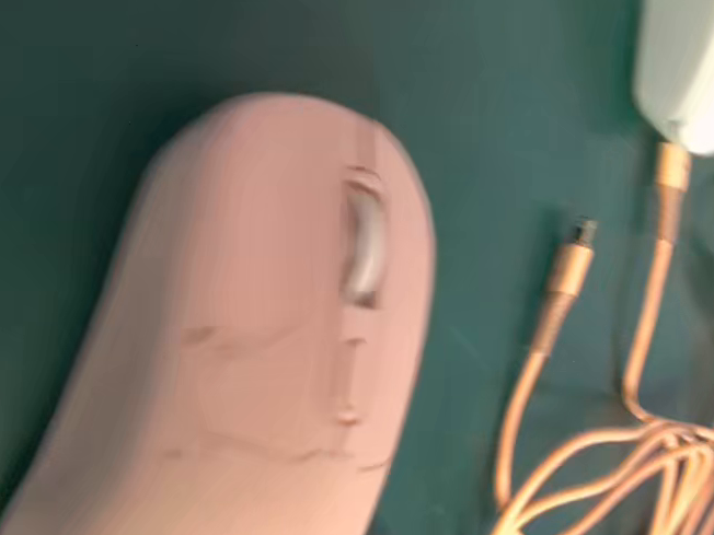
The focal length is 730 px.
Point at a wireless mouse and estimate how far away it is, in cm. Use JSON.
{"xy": [189, 510], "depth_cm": 10.1}
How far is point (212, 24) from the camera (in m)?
0.129
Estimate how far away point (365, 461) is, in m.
0.116
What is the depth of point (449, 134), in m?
0.171
